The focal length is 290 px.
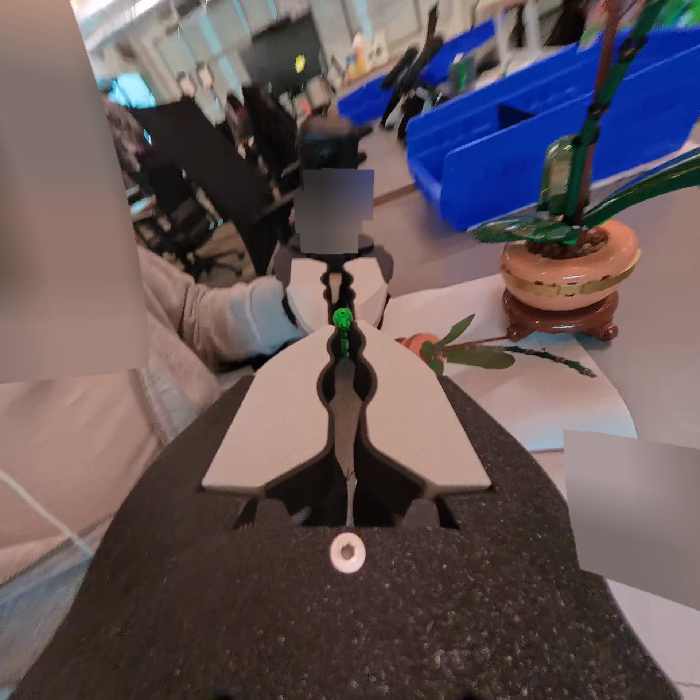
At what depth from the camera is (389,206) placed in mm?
549

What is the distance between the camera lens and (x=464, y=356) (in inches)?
10.24

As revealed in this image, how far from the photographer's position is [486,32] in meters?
1.066

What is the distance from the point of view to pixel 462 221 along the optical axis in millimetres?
387

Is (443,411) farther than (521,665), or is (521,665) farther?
(443,411)

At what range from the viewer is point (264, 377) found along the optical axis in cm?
9.3

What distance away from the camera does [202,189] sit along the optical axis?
874 millimetres

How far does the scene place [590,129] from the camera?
15.9 cm

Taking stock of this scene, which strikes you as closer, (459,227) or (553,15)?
(459,227)

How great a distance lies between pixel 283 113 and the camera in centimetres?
167.6

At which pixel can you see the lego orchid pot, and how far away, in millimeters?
(568, 272), 191 millimeters

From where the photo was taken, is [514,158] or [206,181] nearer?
[514,158]

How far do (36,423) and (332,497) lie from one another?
216 mm

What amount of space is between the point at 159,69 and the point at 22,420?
6.892 meters

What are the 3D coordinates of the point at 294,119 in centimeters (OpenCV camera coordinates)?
(-33.5, -139.8, 178.4)

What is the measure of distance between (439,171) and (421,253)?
0.727 ft

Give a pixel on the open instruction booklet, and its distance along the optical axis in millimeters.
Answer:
[504,394], 221 millimeters

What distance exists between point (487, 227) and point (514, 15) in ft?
15.081

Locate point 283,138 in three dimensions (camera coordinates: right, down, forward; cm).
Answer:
(-35.2, -111.3, 154.7)
